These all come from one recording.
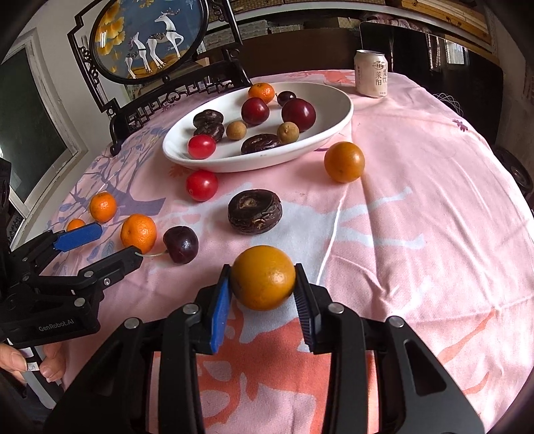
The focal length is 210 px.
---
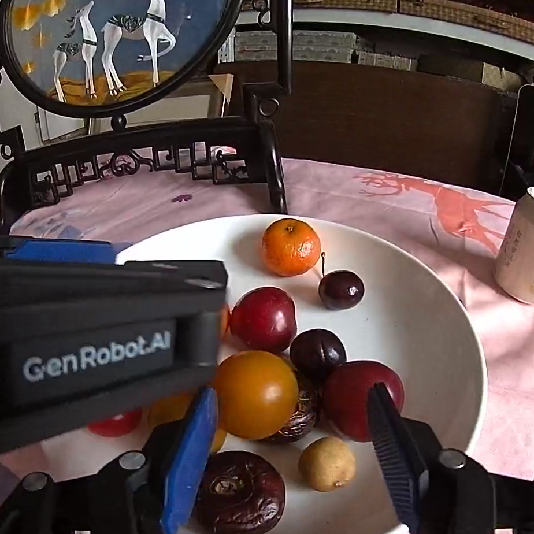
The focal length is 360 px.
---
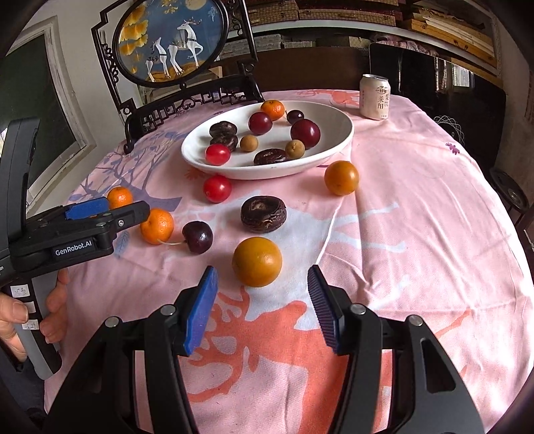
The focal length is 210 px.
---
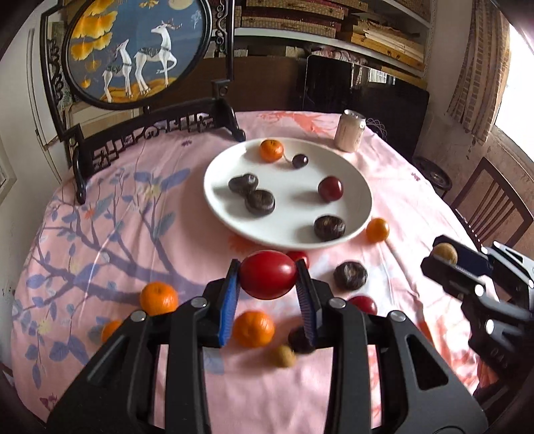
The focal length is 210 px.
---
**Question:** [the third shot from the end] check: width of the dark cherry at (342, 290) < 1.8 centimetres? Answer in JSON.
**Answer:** {"estimate": false}

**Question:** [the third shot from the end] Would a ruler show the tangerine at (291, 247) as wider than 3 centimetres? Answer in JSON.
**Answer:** {"estimate": true}

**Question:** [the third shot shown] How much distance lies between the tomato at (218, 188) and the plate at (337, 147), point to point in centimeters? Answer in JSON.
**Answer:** {"estimate_cm": 13.7}

